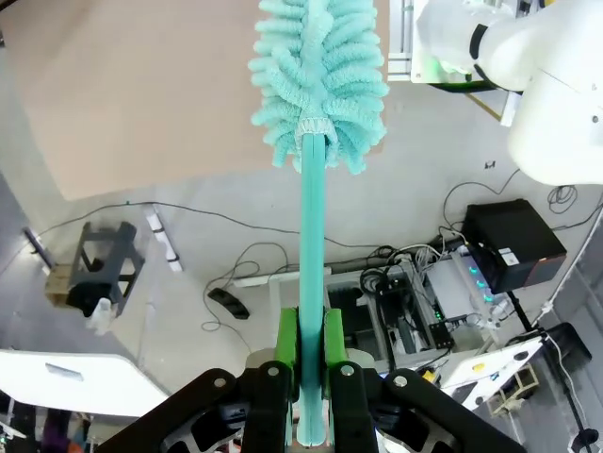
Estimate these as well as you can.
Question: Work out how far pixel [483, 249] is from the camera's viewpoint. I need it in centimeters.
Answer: about 171.2 centimeters

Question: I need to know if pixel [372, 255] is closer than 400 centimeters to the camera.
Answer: yes

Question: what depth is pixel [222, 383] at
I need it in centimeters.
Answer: about 9.7 centimeters

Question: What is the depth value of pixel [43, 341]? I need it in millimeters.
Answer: about 2349 millimeters

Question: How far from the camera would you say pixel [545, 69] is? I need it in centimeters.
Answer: about 28.1 centimeters

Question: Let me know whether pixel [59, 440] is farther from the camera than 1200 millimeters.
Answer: yes

